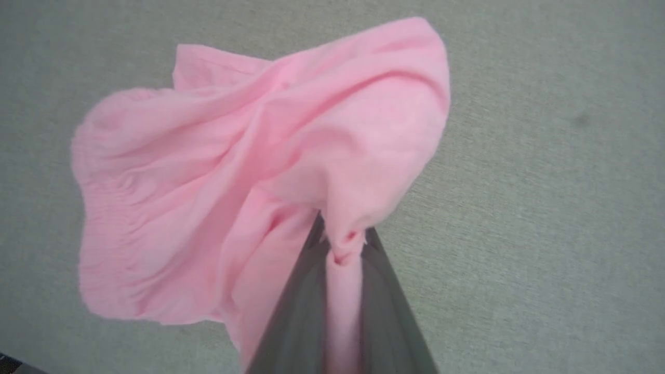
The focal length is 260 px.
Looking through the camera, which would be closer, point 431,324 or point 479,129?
point 431,324

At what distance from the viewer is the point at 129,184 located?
0.153 m

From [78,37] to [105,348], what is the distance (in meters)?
0.223

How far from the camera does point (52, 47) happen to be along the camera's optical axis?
18.1cm

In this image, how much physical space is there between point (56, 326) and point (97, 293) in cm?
4.8

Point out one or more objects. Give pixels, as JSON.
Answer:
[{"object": "pink garment", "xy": [234, 156]}]

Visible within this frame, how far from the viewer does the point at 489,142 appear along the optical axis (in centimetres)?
17.2

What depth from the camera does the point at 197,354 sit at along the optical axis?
0.157 m

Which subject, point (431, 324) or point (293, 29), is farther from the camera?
point (293, 29)

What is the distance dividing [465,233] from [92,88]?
0.274 metres

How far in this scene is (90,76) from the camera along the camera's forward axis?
0.176 metres

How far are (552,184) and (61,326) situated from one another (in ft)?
1.125

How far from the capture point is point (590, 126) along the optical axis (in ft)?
0.585

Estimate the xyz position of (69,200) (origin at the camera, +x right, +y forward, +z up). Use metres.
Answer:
(-0.175, 0.165, -0.010)

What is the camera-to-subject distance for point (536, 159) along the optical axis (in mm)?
171

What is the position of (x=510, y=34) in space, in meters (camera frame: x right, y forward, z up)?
(0.140, 0.192, 0.118)

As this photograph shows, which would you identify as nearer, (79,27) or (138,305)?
(138,305)

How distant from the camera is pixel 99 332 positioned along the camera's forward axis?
0.525 ft
